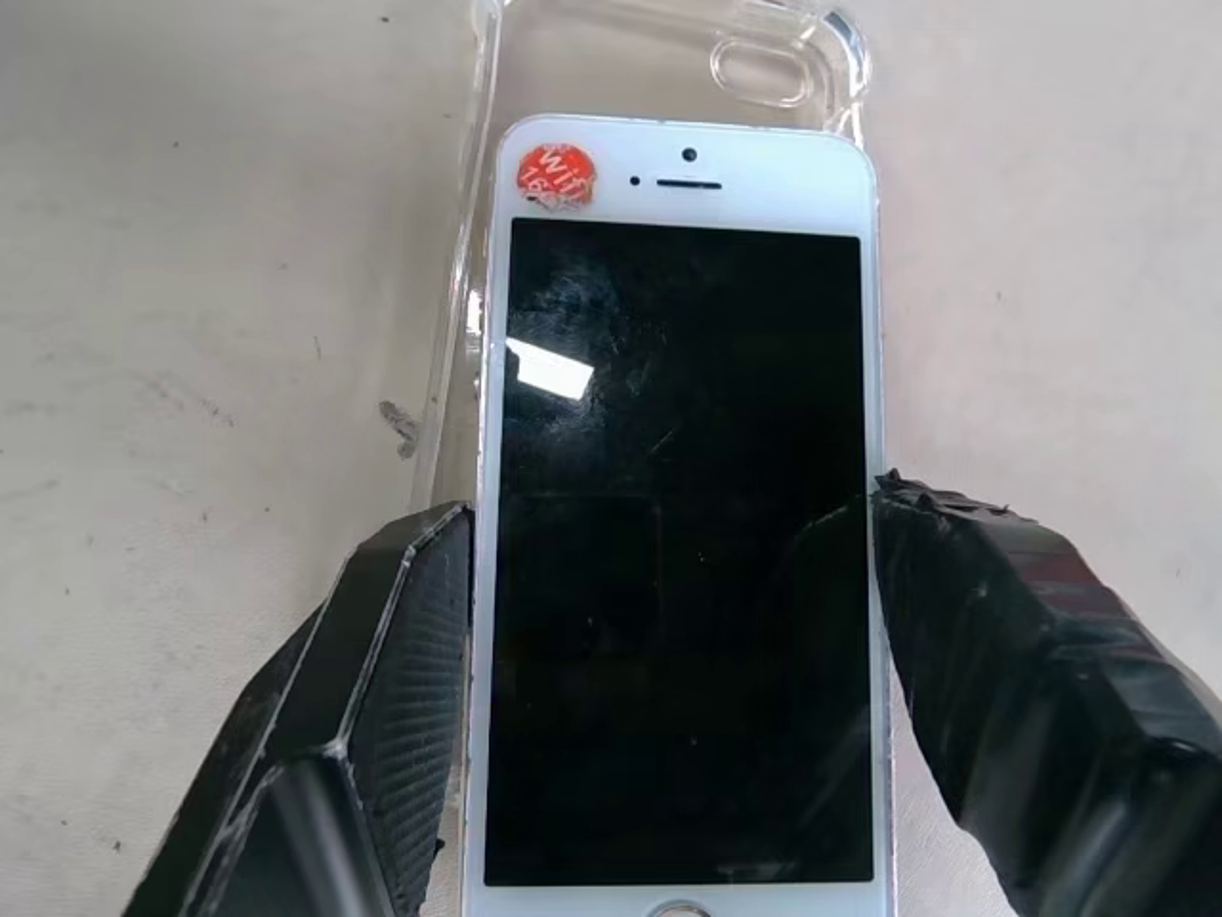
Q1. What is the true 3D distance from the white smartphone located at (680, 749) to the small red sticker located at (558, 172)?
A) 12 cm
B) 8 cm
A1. B

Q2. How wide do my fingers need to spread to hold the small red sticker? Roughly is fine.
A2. 1 cm

